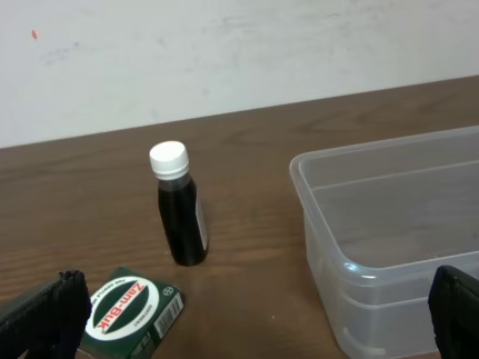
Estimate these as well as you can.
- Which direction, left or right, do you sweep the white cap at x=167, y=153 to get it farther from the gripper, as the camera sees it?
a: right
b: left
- b
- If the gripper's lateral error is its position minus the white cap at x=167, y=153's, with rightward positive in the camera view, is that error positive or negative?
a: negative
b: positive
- b
